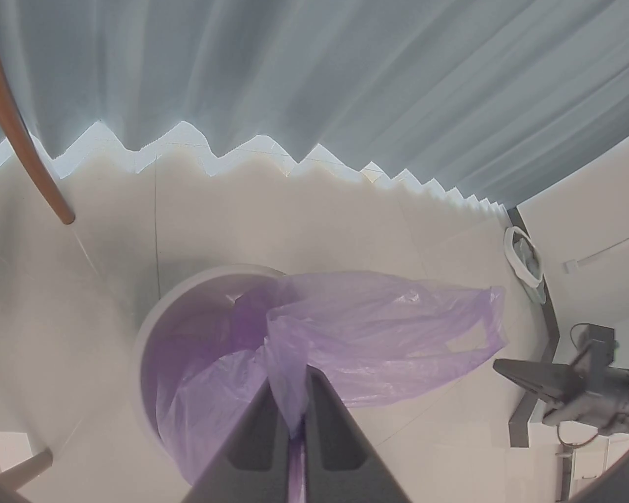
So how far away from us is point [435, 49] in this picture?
41.7cm, roughly.
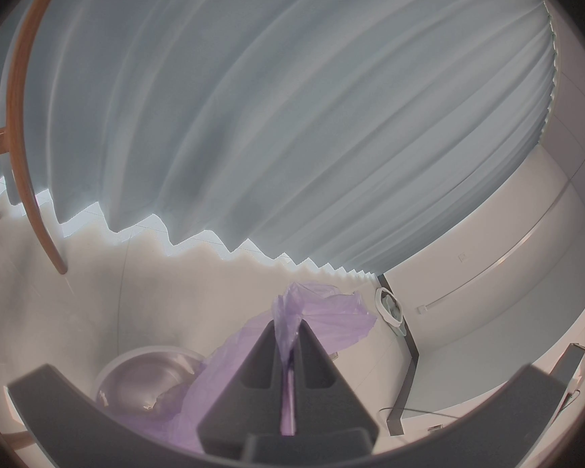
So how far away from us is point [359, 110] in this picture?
34.0cm, roughly.
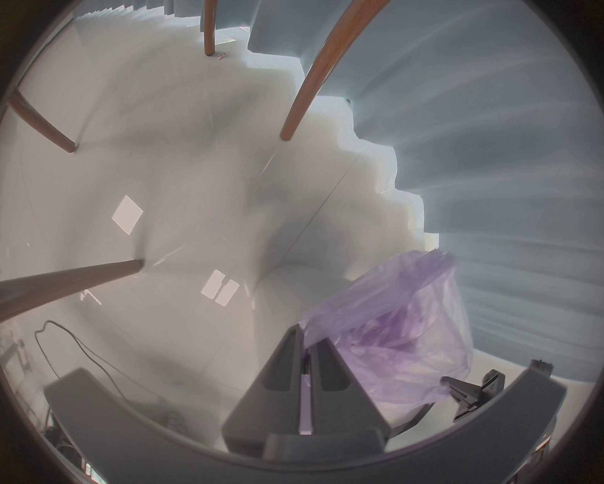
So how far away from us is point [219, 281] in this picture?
30.5cm, roughly.
